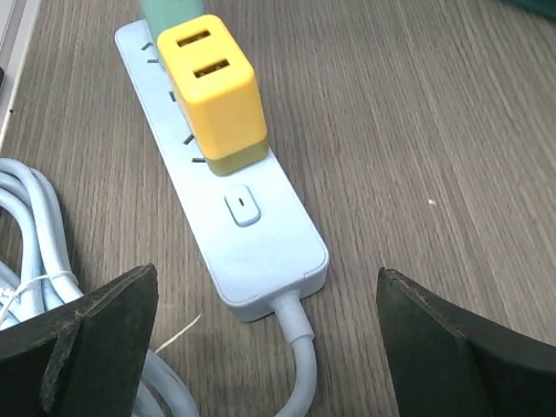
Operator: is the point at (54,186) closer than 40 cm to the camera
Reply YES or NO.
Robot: YES
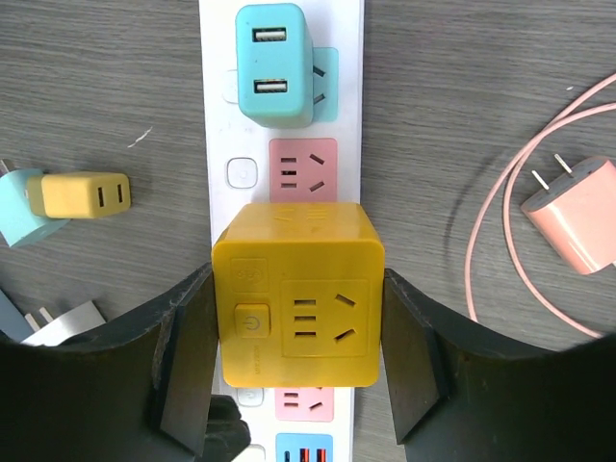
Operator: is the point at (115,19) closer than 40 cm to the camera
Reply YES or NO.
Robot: YES
